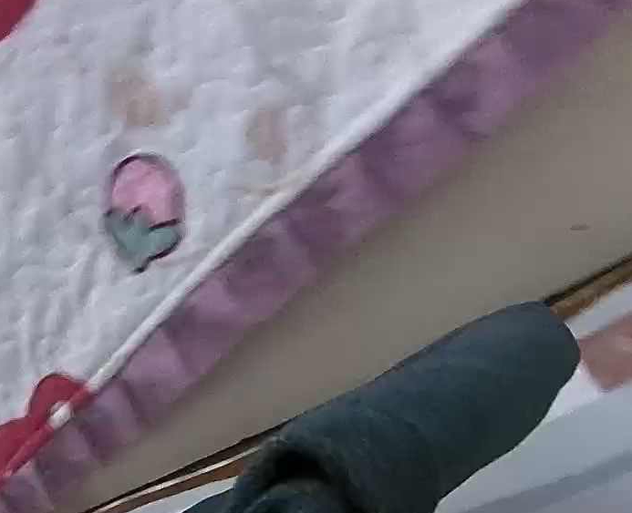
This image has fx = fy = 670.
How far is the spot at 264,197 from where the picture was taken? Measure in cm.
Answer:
Approx. 43.5 cm.
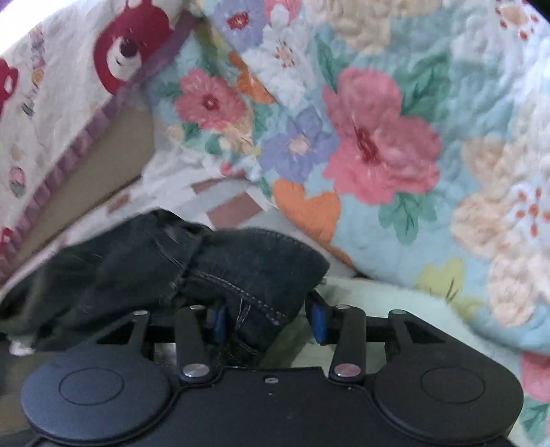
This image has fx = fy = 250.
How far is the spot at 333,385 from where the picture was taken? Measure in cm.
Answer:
Approx. 5.3 cm.
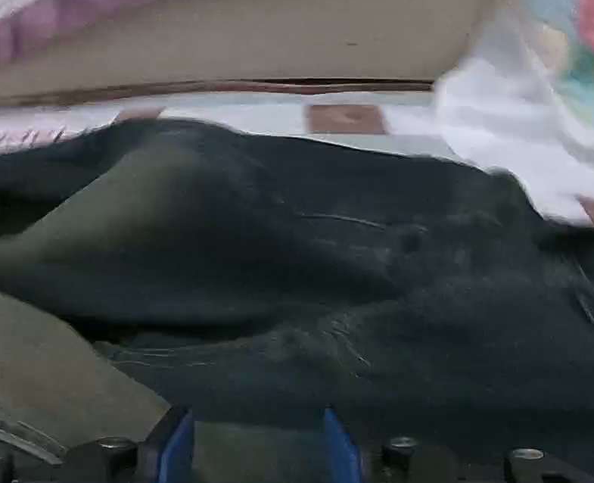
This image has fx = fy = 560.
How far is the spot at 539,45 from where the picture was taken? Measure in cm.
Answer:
Approx. 47.3 cm.
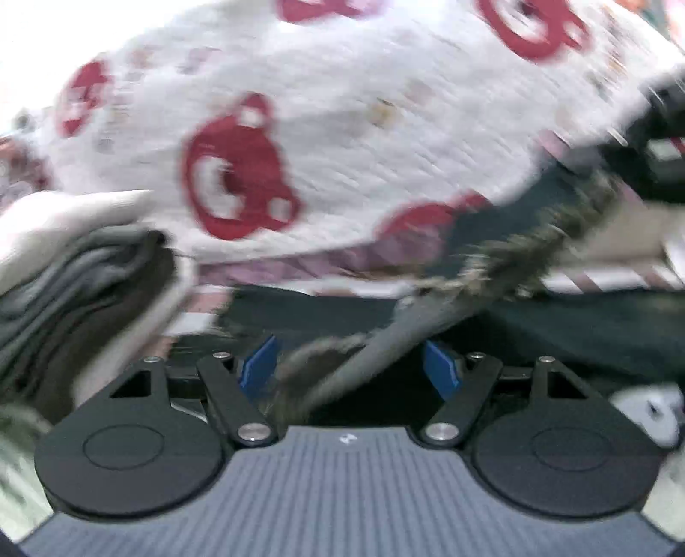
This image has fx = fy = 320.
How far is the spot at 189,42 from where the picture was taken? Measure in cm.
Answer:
Approx. 44.0 cm.
